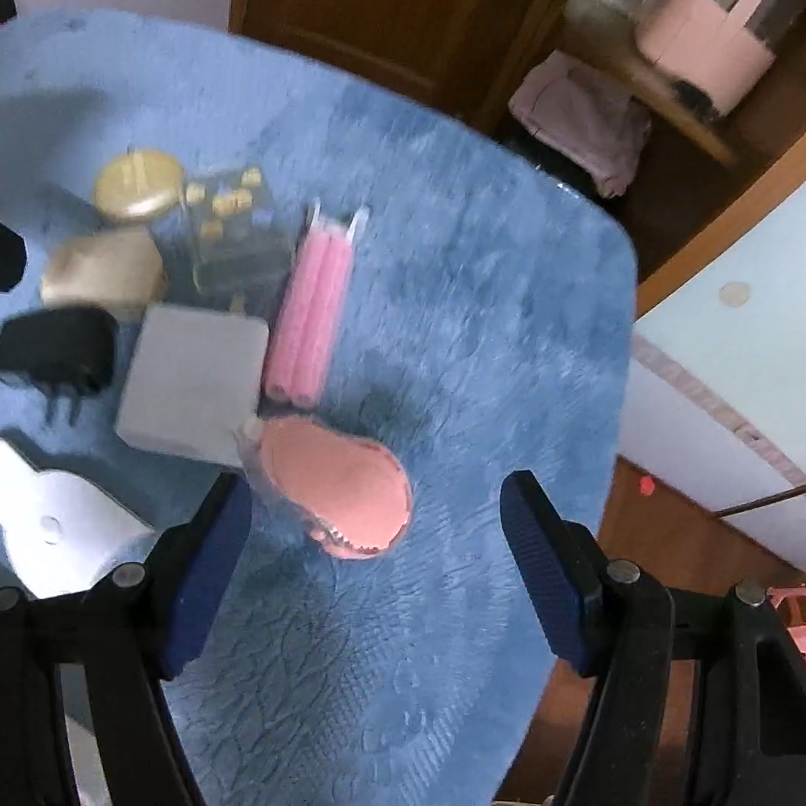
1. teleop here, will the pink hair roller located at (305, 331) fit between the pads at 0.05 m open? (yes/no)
Yes.
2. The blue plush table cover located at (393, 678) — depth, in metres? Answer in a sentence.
Along the camera's viewing axis, the blue plush table cover located at (393, 678) is 0.16 m out.
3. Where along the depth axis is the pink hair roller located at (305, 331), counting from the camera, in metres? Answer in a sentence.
The estimated depth of the pink hair roller located at (305, 331) from the camera is 0.20 m.
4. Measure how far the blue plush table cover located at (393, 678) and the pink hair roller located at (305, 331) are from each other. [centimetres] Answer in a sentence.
distance from the blue plush table cover located at (393, 678) to the pink hair roller located at (305, 331) is roughly 15 cm
